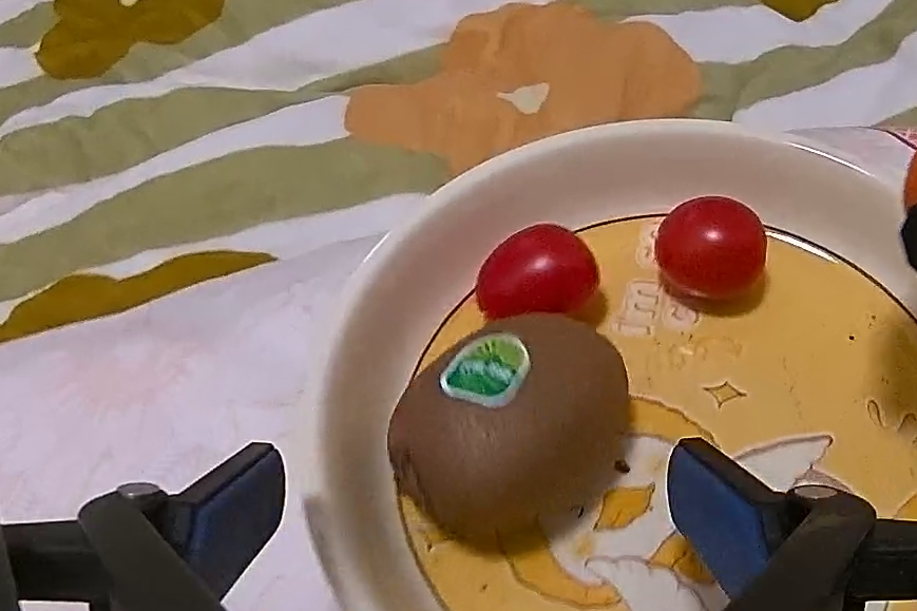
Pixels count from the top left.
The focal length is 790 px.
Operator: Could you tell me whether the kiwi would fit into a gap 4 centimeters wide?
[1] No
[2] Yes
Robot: 1
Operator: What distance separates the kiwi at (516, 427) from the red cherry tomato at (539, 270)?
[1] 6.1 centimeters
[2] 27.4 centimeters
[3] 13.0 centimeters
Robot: 1
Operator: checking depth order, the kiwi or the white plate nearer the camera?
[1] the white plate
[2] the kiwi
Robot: 2
